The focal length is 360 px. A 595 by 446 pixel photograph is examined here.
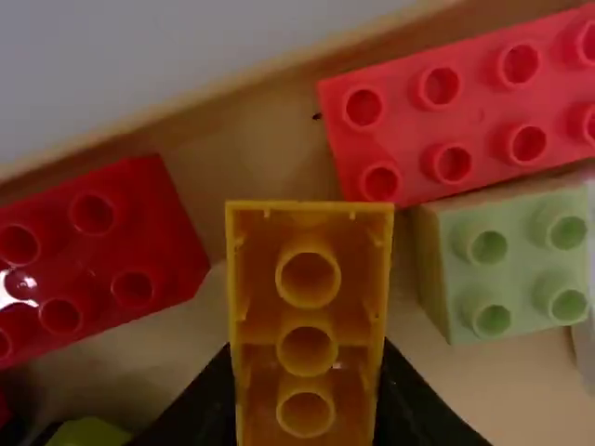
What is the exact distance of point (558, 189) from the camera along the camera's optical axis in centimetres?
7.6

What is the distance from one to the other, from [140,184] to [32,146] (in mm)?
39

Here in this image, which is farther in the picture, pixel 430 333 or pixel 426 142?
pixel 430 333

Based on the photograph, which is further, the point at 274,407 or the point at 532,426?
the point at 532,426

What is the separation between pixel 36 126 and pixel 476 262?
106 millimetres

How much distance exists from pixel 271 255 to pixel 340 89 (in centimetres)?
3.8

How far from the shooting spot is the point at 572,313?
0.263ft

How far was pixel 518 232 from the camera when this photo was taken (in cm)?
7.6

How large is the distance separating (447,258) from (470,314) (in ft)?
0.044

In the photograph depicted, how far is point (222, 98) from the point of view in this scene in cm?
8.1

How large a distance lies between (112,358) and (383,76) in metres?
0.101

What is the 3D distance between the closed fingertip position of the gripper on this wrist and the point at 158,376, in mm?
44

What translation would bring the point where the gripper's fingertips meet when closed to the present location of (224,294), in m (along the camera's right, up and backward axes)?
(-0.022, 0.016, -0.002)

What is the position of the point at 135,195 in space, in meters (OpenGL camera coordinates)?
(-0.034, 0.006, -0.072)

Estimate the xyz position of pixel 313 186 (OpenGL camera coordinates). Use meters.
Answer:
(0.002, 0.010, -0.090)

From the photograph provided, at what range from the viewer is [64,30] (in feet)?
0.271

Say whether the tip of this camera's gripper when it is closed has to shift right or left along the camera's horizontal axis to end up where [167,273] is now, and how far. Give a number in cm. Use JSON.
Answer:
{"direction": "left", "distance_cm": 2.9}

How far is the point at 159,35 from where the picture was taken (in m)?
0.083

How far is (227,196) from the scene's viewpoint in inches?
3.54

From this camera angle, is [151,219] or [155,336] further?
[155,336]

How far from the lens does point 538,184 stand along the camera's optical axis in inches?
3.14

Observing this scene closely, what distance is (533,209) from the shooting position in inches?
2.97

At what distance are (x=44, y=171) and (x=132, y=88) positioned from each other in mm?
28

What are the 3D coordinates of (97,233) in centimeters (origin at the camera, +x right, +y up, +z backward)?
(-4.1, -0.1, -7.0)

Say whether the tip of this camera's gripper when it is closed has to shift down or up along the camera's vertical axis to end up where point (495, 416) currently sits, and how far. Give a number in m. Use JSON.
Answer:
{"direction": "down", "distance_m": 0.023}
